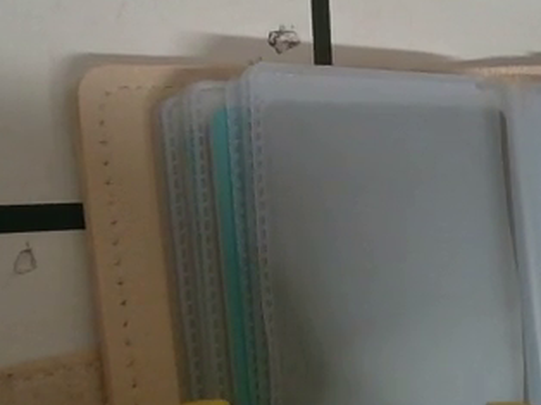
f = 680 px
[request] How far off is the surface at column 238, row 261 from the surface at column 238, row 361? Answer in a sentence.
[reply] The direct distance between the surface at column 238, row 361 and the surface at column 238, row 261 works out to 0.015 m.
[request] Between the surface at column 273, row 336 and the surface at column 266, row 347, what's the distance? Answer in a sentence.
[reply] The surface at column 273, row 336 and the surface at column 266, row 347 are 0.002 m apart.
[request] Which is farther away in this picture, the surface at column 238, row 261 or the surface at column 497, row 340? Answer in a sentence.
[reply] Ranking the surface at column 238, row 261 and the surface at column 497, row 340 by depth, the farther comes out as the surface at column 497, row 340.
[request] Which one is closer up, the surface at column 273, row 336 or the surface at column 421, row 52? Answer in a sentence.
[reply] When the surface at column 273, row 336 and the surface at column 421, row 52 are compared by distance to the camera, the closer is the surface at column 273, row 336.
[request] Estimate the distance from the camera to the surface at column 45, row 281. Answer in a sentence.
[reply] The range from the camera to the surface at column 45, row 281 is 0.102 m.
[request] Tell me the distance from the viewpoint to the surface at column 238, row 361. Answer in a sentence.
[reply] Looking through the camera, the surface at column 238, row 361 is about 0.105 m away.
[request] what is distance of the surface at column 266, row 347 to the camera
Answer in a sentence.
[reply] In camera coordinates, the surface at column 266, row 347 has a depth of 0.106 m.
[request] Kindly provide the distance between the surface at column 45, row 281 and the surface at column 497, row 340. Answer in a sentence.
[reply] The real-world distance between the surface at column 45, row 281 and the surface at column 497, row 340 is approximately 0.082 m.
